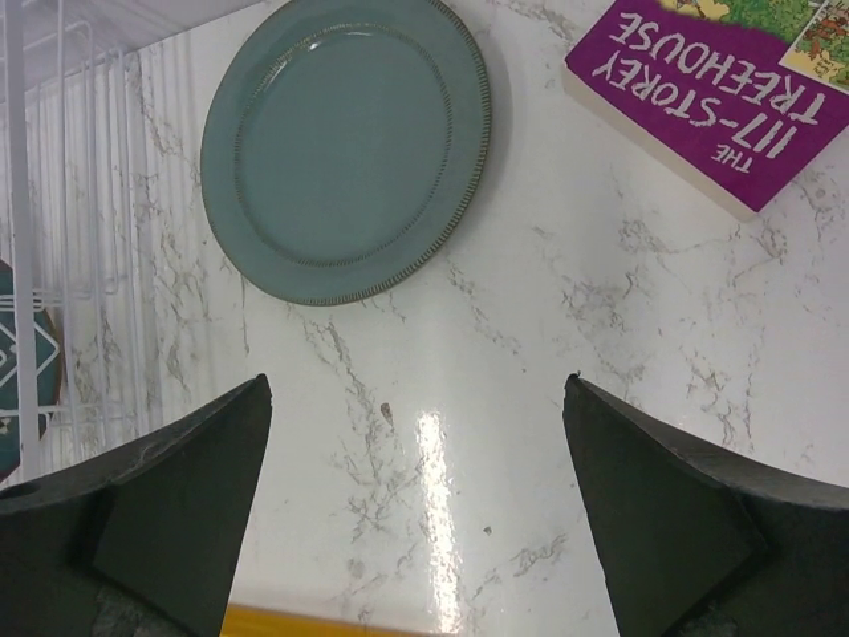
gripper advance to level with the purple book	172 mm
the dish rack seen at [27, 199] horizontal offset from tool tip	left: 242 mm
the grey-green plate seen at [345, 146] forward offset from the gripper tips along the gripper's pointing direction	237 mm
the dish rack depth from viewpoint	319 mm
